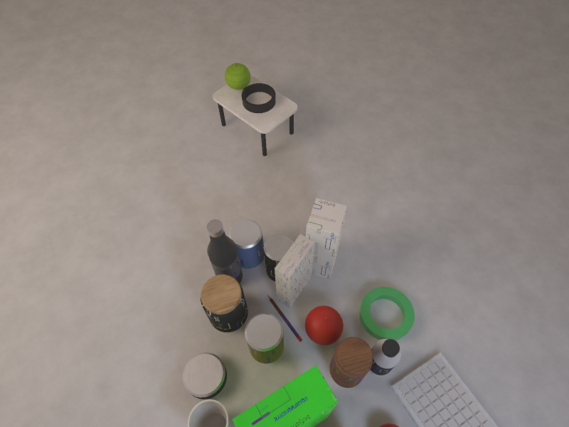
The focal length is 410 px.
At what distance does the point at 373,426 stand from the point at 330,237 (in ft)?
1.23

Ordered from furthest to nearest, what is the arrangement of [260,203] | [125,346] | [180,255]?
1. [260,203]
2. [180,255]
3. [125,346]

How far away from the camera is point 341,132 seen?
47.38 inches

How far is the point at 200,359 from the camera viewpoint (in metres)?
0.82

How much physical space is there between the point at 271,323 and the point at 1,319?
0.62m

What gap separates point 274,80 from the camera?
4.357ft

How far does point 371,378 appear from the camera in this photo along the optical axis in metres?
0.83

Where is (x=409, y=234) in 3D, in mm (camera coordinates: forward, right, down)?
(1015, 311, 52)

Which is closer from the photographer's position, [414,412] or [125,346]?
[414,412]

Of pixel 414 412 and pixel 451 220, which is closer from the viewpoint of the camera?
pixel 414 412

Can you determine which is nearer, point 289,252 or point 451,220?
point 289,252

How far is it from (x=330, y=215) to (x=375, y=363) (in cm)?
29.5

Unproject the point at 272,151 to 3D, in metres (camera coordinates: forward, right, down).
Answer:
(1.165, -0.036, -0.176)

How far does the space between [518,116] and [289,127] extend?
27.36 inches

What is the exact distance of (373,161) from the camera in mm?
1142

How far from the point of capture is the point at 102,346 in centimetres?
87.5

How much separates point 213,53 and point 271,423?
120.3cm

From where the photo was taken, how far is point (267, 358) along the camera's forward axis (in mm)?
809

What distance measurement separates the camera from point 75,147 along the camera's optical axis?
118.2cm

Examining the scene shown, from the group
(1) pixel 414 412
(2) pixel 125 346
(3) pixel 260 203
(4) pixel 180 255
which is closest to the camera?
(1) pixel 414 412

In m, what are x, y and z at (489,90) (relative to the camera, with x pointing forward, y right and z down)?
(1.293, 0.651, -0.392)

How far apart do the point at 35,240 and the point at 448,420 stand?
101.8 centimetres

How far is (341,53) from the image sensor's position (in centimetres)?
140.1
